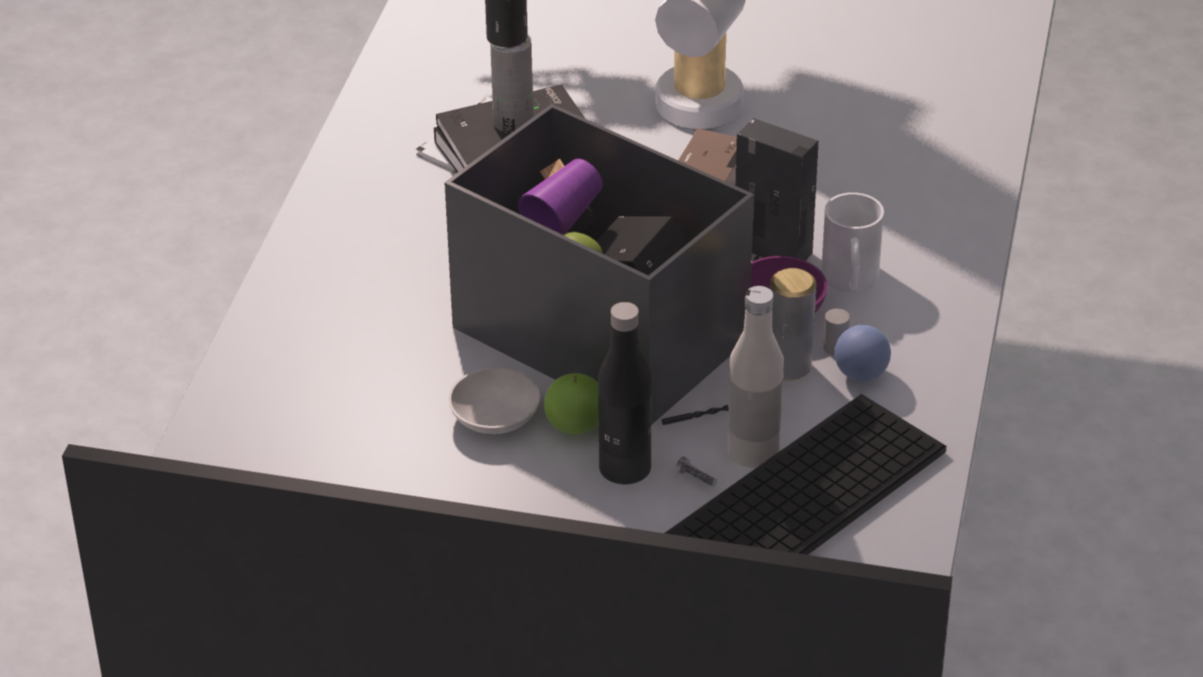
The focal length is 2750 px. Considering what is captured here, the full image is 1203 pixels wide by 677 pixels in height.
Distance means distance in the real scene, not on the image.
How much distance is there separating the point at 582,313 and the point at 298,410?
0.358 m

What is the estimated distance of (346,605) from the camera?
296.4 centimetres

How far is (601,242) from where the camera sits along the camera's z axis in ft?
10.624

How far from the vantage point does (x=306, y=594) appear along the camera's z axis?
2.967 metres

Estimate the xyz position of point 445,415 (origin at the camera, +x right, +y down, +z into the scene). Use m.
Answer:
(-0.183, 0.090, 3.217)

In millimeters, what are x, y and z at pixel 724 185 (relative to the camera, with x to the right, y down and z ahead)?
(143, -178, 3192)

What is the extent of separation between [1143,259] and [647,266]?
74.66 inches

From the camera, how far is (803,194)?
3.353 meters

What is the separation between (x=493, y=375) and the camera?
3.237 m

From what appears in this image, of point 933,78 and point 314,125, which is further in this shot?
point 314,125

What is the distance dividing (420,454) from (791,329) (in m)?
0.456

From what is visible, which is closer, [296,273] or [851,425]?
[851,425]

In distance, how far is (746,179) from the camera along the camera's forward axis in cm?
338.1

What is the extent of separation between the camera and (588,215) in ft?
10.717

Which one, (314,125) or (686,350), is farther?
(314,125)

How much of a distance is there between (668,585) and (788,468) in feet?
1.106

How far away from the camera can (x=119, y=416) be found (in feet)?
14.891
